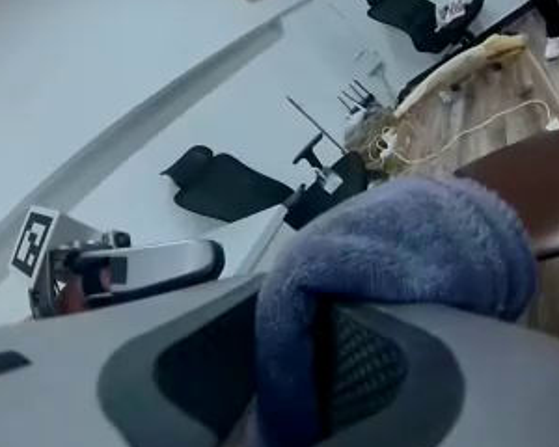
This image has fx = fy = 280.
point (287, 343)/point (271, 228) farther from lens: point (271, 228)
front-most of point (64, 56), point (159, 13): point (64, 56)
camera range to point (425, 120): 1.94 meters
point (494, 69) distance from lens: 1.46 meters
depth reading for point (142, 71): 1.35 meters
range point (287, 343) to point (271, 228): 0.56 meters
